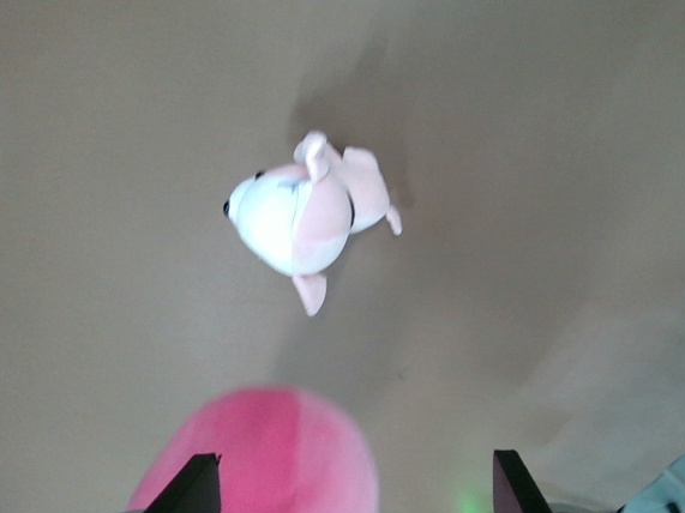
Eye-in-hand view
The pink toy near (294, 212) is located 280 mm from the end effector's fingertips.
